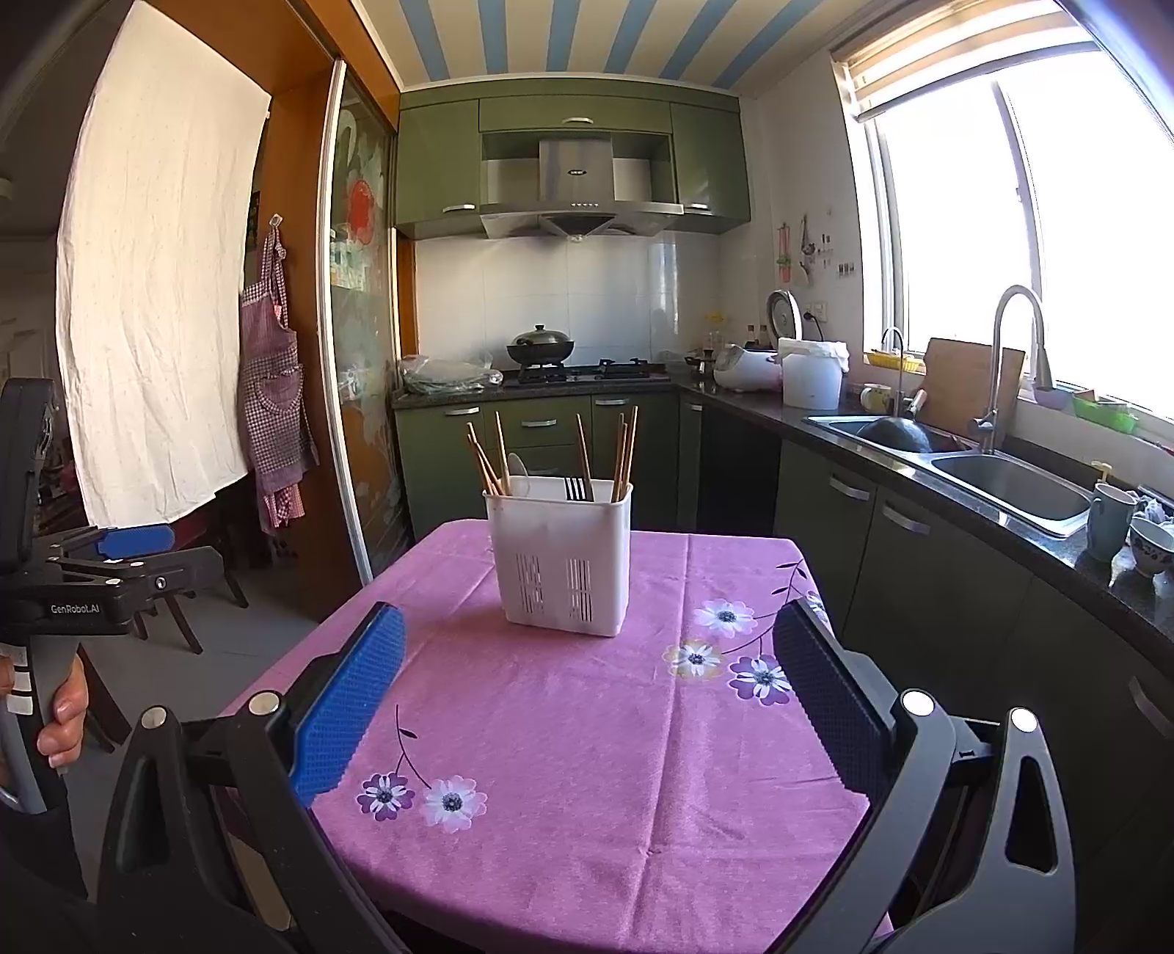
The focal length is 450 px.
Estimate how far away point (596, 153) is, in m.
1.79
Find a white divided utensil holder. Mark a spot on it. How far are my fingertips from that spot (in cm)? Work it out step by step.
Where the fingertips would meet: at (587, 608), depth: about 12.9 cm
White divided utensil holder: at (560, 555), depth: about 44.2 cm
Ahead = object depth - fingertip depth = 44.2 - 12.9 = 31.3 cm
Right of the fingertips: about -2.4 cm
Down from the fingertips: about 3.3 cm
Straight-line distance = sqrt(ahead^2 + right^2 + down^2) = sqrt(31.3^2 + (-2.4)^2 + 3.3^2) = 31.6 cm
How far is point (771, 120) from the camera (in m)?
1.55
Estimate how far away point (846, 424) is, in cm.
111.0
